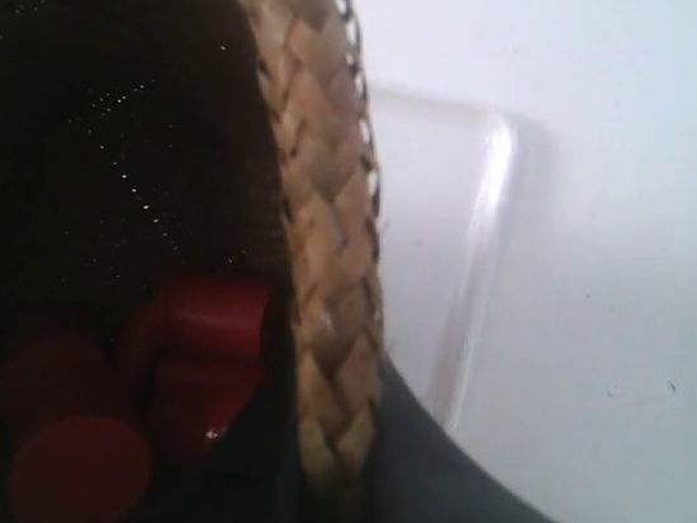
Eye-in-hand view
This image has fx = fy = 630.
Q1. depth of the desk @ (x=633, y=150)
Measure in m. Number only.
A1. 0.407

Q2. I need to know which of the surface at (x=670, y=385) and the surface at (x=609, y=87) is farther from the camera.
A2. surface at (x=609, y=87)

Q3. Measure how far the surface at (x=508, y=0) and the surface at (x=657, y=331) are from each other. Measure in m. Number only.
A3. 0.248

